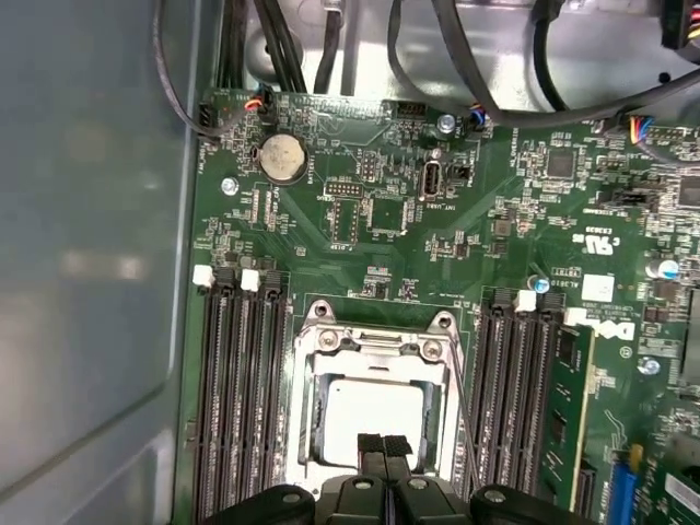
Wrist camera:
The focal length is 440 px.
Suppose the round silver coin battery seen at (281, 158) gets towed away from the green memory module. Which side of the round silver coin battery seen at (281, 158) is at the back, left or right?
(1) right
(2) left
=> (1)
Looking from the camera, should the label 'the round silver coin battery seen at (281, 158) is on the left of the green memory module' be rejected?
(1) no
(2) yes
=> (1)
